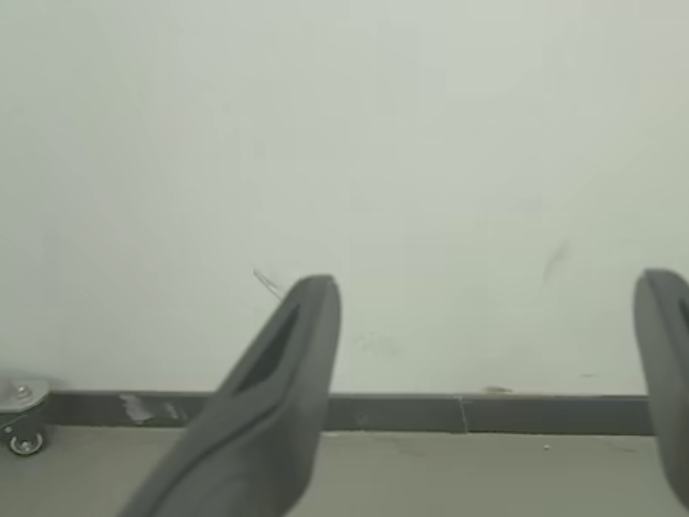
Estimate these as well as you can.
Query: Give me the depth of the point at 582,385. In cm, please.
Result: 69.0 centimeters
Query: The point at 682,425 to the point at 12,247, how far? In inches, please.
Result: 31.8 inches
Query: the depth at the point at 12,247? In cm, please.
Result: 80.3 centimeters
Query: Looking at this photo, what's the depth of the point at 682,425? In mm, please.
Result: 85 millimeters
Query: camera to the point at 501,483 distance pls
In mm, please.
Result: 682 millimeters
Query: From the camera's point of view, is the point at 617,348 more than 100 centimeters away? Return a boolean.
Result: False
